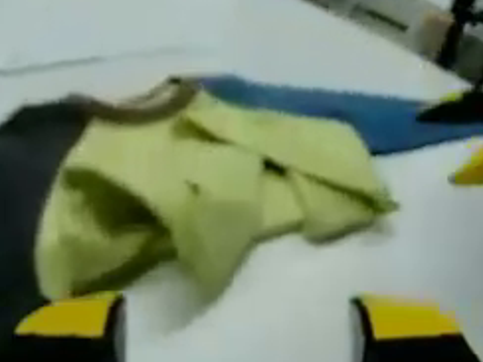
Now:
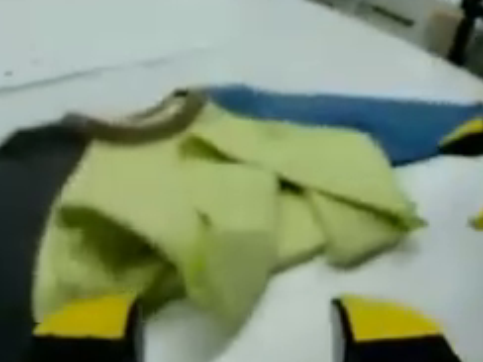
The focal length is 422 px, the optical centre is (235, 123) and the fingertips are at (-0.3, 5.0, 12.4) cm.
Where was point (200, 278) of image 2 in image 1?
[189, 243]
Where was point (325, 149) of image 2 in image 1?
[308, 136]
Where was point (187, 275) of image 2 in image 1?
[177, 240]
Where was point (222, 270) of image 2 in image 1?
[210, 237]
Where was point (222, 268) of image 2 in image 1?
[210, 235]
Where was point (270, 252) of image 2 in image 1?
[254, 224]
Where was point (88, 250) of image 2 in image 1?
[88, 211]
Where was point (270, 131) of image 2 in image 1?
[257, 118]
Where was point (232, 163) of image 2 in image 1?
[222, 144]
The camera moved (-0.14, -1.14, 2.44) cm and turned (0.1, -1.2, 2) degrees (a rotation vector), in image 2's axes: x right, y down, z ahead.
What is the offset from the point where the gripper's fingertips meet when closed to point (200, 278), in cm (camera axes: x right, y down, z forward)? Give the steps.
Same point in image 1: (189, 243)
Lens distortion: too large to triangulate
Estimated depth ≈ 18.8 cm
Right of the camera ≈ -1.6 cm
Down from the camera ≈ 7.2 cm
From the fingertips = (right, down, depth) − fingertips = (-1.6, 7.2, 18.8) − (-0.3, 5.0, 12.4) = (-1.3, 2.2, 6.4) cm
Between the fingers? no
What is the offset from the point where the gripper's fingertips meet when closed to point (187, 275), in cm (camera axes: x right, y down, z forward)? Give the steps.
Same point in image 1: (177, 240)
Lens distortion: too large to triangulate
Estimated depth ≈ 18.3 cm
Right of the camera ≈ -2.2 cm
Down from the camera ≈ 7.0 cm
From the fingertips = (right, down, depth) − fingertips = (-2.2, 7.0, 18.3) − (-0.3, 5.0, 12.4) = (-1.9, 2.0, 5.9) cm
Between the fingers? no
